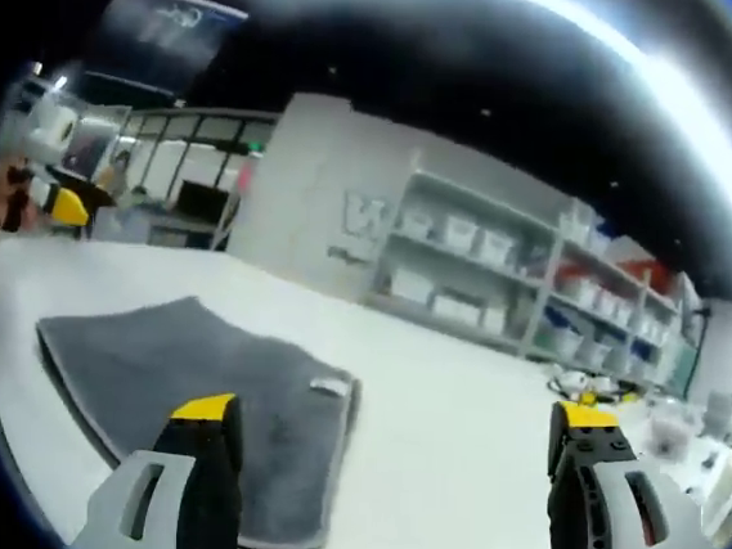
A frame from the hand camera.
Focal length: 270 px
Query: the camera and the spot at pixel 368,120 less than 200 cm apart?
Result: No.
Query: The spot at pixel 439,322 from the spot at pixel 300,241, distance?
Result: 168.4 cm.
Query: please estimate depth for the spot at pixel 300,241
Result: 291.5 cm.
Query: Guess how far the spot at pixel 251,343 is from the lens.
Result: 39.0 cm.
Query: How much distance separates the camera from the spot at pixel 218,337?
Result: 36.1 cm.
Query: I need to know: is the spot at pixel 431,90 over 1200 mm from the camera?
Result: Yes.
